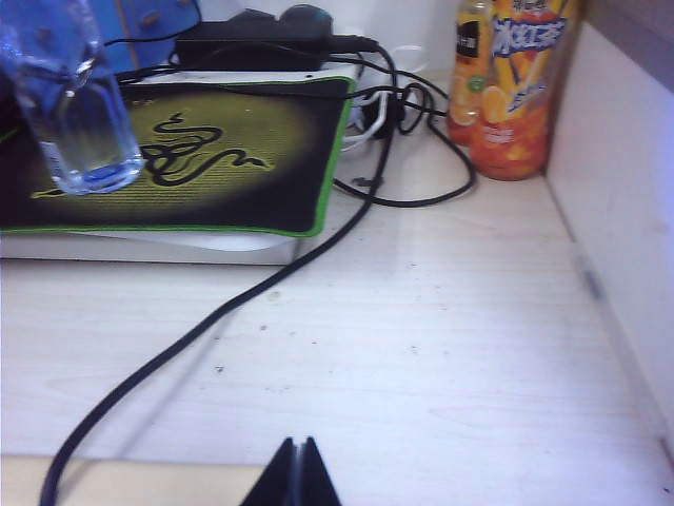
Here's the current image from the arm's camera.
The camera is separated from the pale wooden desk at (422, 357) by 27.6 centimetres.
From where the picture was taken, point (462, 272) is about 33.3 centimetres away.
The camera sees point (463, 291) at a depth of 31.8 centimetres.
